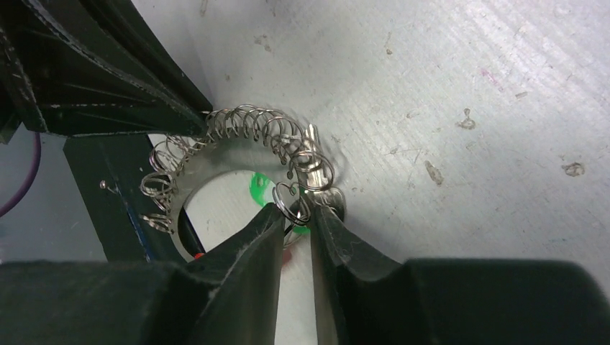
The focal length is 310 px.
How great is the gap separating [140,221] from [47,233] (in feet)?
0.762

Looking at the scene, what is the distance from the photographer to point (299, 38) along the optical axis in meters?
0.161

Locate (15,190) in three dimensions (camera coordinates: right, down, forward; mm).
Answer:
(-421, 27, 452)

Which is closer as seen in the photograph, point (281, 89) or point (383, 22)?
point (383, 22)

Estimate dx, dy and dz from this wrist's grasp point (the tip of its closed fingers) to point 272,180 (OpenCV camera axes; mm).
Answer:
(-14, -14, 29)

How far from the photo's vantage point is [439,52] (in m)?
0.124

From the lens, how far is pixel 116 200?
281 millimetres

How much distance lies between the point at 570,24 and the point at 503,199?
2.44 inches

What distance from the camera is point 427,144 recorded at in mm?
130

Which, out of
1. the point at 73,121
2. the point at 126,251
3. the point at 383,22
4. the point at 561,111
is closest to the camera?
the point at 561,111

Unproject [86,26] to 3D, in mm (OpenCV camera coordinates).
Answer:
(-87, -59, 125)

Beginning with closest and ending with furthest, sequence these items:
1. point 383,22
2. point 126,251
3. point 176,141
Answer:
point 383,22
point 176,141
point 126,251

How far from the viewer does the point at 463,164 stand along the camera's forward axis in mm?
123

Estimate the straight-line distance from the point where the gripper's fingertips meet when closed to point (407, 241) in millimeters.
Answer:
52

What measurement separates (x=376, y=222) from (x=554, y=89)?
0.083m

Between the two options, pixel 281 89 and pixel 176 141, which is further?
pixel 176 141

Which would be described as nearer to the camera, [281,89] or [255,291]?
[255,291]

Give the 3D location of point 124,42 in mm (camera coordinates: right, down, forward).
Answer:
(-85, -62, 149)

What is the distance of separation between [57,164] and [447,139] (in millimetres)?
410

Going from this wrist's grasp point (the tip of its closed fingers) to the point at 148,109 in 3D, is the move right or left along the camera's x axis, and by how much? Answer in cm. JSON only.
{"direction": "left", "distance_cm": 8.0}

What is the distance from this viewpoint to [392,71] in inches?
5.35

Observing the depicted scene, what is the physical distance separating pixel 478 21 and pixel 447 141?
0.151 feet

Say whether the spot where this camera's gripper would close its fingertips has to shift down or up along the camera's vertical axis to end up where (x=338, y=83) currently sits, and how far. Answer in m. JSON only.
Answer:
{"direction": "up", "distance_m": 0.061}

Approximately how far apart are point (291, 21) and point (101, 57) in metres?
0.091

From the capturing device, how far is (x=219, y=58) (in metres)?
0.195

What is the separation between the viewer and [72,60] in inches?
5.45

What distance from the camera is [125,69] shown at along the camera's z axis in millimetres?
142
